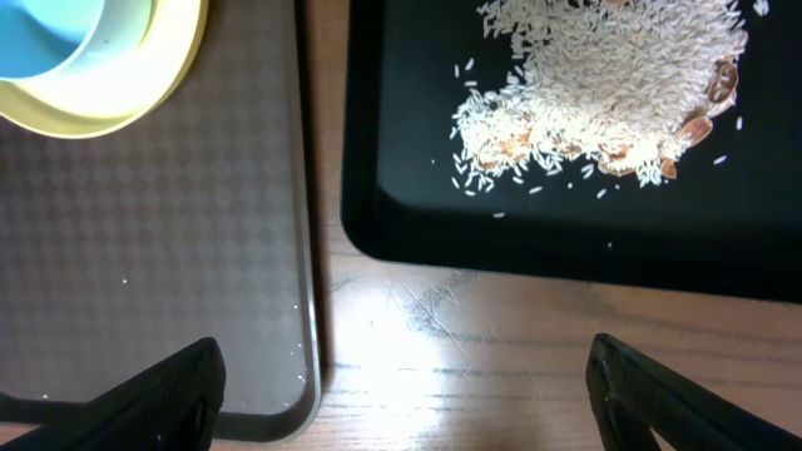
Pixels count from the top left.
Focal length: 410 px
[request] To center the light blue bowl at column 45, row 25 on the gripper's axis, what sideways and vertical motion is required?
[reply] left: 22.2 centimeters, up: 7.9 centimeters
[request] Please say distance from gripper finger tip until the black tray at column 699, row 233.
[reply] 21.4 centimeters
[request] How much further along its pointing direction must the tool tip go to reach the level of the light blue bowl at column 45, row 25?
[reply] 20.9 centimeters
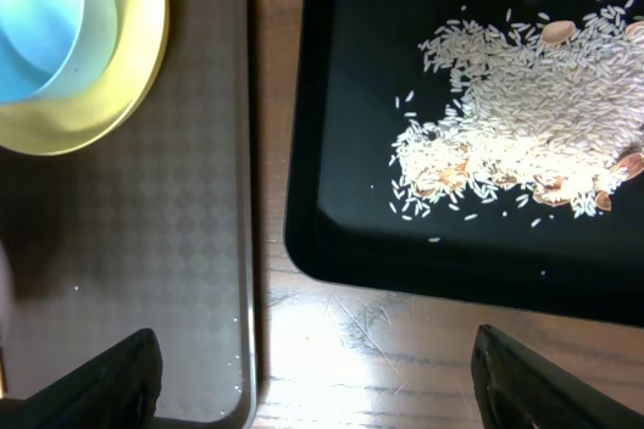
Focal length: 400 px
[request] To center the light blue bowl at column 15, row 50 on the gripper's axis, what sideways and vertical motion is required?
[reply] left: 20.6 centimeters, up: 6.4 centimeters
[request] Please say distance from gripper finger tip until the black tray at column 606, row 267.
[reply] 21.4 centimeters
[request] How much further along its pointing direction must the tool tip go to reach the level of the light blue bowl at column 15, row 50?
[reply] 22.3 centimeters
